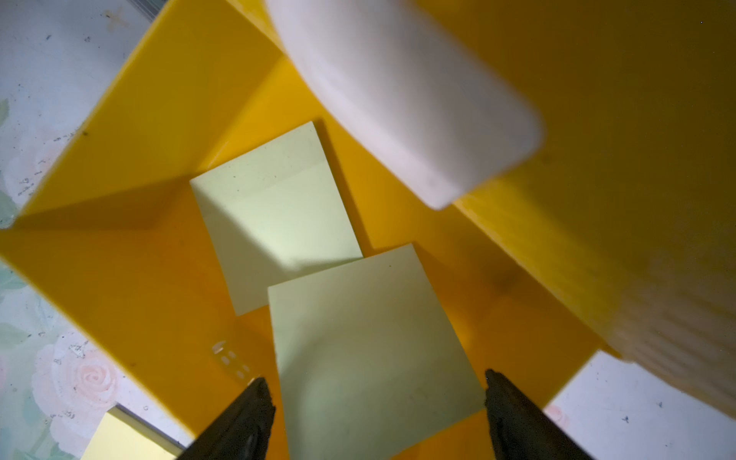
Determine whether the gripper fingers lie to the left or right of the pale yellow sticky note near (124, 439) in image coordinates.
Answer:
right
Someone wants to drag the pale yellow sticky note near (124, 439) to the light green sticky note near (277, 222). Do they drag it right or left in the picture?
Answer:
right
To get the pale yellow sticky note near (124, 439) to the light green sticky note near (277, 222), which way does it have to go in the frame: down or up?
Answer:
up
